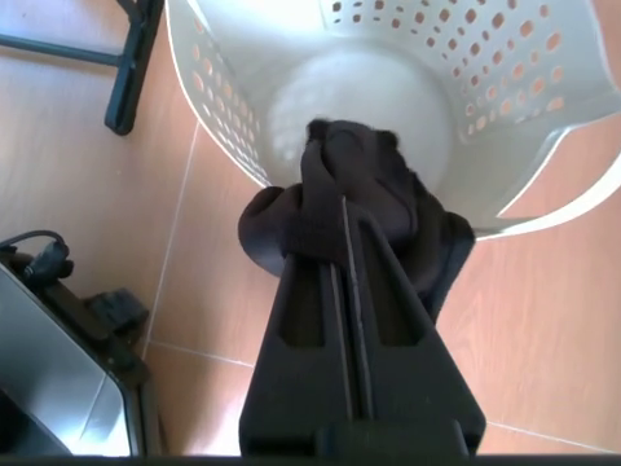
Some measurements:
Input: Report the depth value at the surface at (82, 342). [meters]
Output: Close to 0.444 m.
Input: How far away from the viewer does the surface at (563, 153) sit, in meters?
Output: Roughly 0.655 m.
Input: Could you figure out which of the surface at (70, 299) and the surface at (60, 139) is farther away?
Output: The surface at (60, 139) lies farther out.
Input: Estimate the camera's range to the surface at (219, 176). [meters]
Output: Roughly 0.652 m.
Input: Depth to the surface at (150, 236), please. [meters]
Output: Somewhere near 0.651 m.
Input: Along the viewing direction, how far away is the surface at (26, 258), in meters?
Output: Depth: 0.496 m.
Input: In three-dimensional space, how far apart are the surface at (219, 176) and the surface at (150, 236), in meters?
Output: Looks like 0.143 m.
